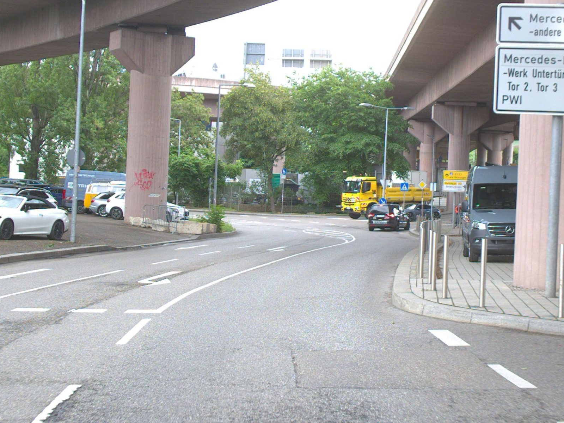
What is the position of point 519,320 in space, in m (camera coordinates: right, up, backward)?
(2.89, -1.33, -14.74)

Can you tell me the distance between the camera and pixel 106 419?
8609 millimetres

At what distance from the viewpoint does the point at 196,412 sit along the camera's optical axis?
8.89 m

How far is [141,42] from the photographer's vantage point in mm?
56830

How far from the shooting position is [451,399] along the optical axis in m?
9.65

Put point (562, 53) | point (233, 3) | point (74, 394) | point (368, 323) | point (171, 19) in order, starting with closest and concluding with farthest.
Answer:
point (74, 394), point (368, 323), point (562, 53), point (233, 3), point (171, 19)

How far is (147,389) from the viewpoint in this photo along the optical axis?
32.5 feet

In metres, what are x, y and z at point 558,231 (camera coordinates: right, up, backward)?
(4.40, -0.31, -19.24)

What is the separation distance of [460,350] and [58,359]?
423cm

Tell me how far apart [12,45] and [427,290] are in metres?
55.0

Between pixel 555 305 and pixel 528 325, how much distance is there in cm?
279

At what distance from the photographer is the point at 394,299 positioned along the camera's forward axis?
64.6 ft

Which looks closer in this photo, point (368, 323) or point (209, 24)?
point (368, 323)

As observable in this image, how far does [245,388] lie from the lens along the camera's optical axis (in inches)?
392

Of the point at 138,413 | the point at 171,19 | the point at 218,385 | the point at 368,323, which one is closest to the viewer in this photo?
the point at 138,413

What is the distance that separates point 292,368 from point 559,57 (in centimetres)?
836

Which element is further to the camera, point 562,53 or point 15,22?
point 15,22

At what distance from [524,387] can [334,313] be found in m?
6.93

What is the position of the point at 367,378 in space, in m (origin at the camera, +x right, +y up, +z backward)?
(0.76, -1.47, -10.72)

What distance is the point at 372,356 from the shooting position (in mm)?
12383

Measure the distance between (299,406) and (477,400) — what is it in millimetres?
1489

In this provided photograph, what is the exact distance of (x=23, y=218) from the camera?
124 feet
